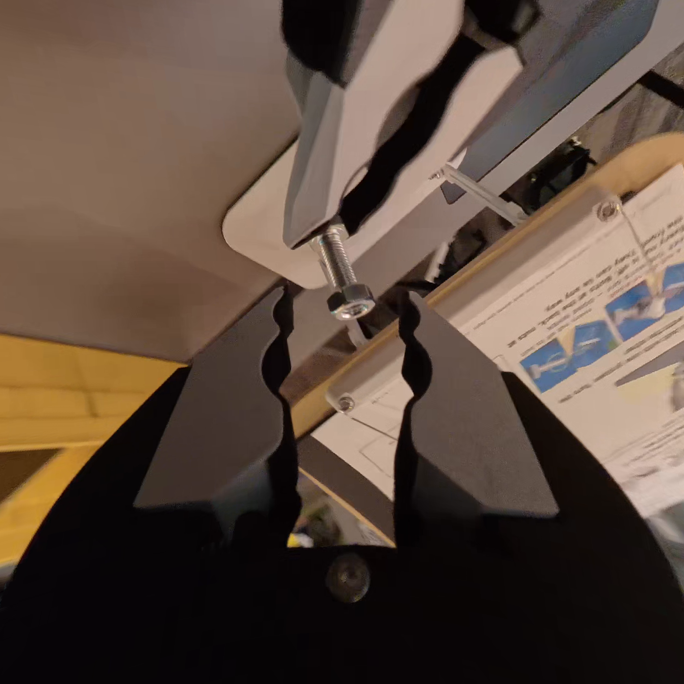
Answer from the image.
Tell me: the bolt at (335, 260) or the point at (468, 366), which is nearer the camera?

Going with the point at (468, 366).

